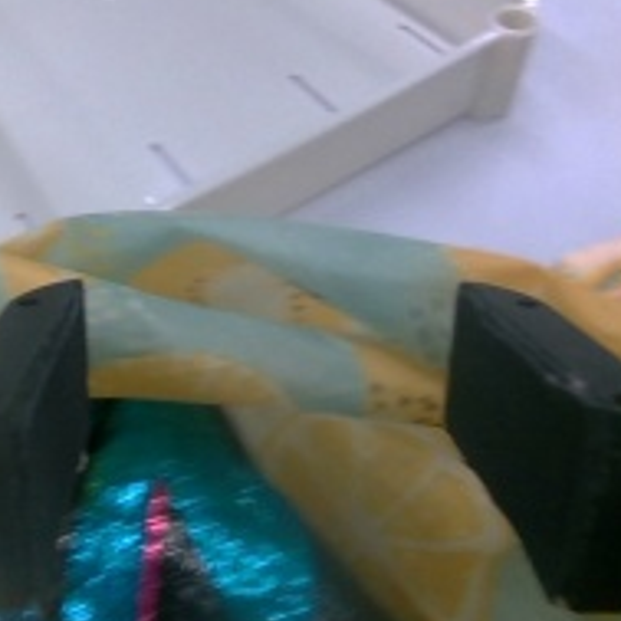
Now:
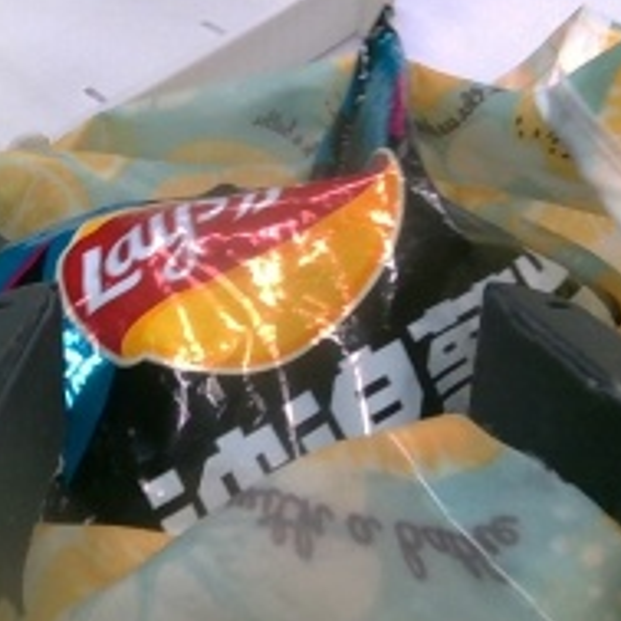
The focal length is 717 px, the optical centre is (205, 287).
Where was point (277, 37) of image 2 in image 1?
[378, 122]
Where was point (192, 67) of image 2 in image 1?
[275, 157]
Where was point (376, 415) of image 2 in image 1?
out of view
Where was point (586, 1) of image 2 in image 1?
out of view
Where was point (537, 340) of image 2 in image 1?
on the gripper
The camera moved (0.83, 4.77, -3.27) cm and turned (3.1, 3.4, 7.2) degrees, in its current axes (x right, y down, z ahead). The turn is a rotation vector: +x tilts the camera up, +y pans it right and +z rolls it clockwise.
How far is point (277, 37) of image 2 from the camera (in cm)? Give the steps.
Same point in image 1: (378, 122)
Lens distortion: small
With the camera's turn undone = (378, 122) rotated by (-3.1, -3.4, -7.2) degrees = (313, 147)
Disparity in y = 147 - 37 = 110 px
Pixels from centre = 147 - 287 = -140 px
Depth = (focal length * move down - pixels from centre * move ahead) / disparity = (717 * 4.77 - (-140) * (-3.27)) / 110 = (3420.09 - 457.8) / 110 = 2962.29 / 110 = 26.9 cm
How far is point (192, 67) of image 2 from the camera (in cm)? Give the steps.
Same point in image 1: (275, 157)
Lens distortion: small
With the camera's turn undone = (275, 157) rotated by (-3.1, -3.4, -7.2) degrees = (218, 192)
Disparity in y = 192 - 67 = 125 px
Pixels from centre = 192 - 287 = -95 px
Depth = (focal length * move down - pixels from centre * move ahead) / disparity = (717 * 4.77 - (-95) * (-3.27)) / 125 = (3420.09 - 310.65) / 125 = 3109.44 / 125 = 24.9 cm
